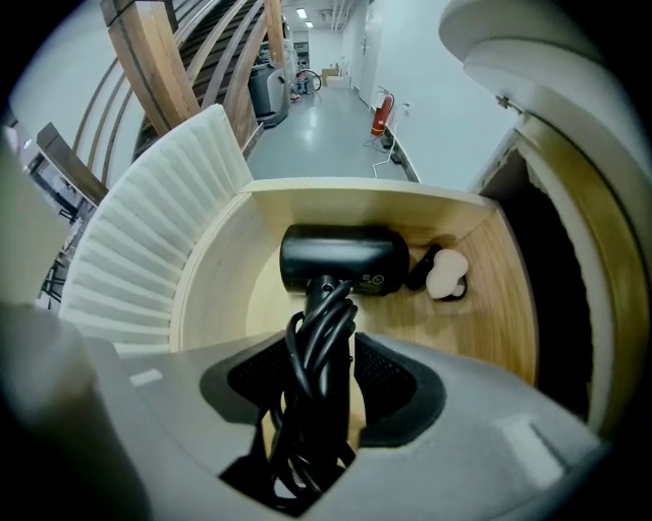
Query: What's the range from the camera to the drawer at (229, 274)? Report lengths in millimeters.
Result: 143 millimetres.
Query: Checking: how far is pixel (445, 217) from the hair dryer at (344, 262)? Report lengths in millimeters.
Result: I get 125 millimetres.
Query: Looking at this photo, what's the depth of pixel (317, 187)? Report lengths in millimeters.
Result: I'd estimate 122 millimetres.
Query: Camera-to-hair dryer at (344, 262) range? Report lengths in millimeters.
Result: Roughly 125 millimetres.
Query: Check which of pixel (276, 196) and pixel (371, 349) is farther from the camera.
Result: Pixel (276, 196), by depth.
